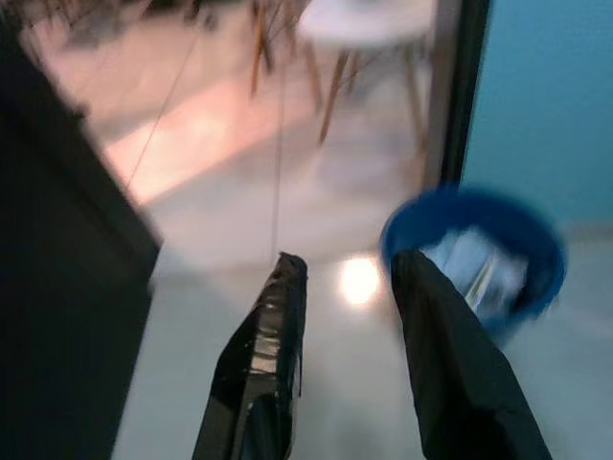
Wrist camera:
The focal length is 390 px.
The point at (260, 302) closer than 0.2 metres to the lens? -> Yes
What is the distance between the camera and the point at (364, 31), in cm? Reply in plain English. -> In camera coordinates, the point at (364, 31) has a depth of 102.4 centimetres.
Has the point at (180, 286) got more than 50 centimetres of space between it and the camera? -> Yes
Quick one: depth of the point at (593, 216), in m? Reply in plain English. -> The point at (593, 216) sits 0.905 metres from the camera.
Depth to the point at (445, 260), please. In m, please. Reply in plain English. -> From the lens, the point at (445, 260) is about 0.796 metres away.
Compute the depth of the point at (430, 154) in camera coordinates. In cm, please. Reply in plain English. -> The point at (430, 154) has a depth from the camera of 87.9 centimetres.
